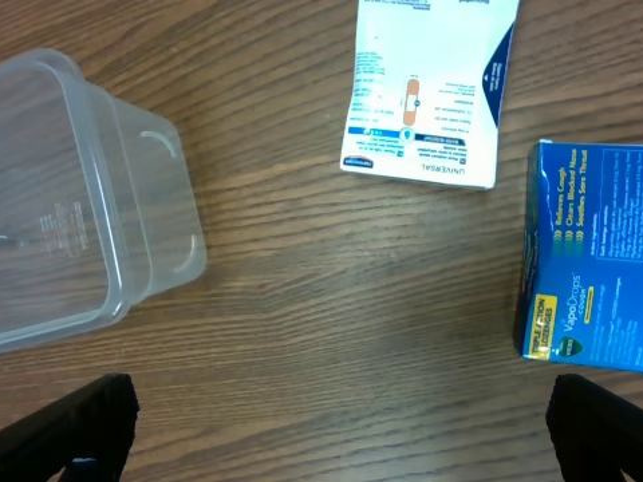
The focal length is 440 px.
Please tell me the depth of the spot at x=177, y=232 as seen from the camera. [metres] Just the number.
0.270
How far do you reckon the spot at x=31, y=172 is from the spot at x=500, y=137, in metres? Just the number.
0.333
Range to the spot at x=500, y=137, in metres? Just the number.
0.245
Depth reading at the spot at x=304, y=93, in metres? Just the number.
0.274
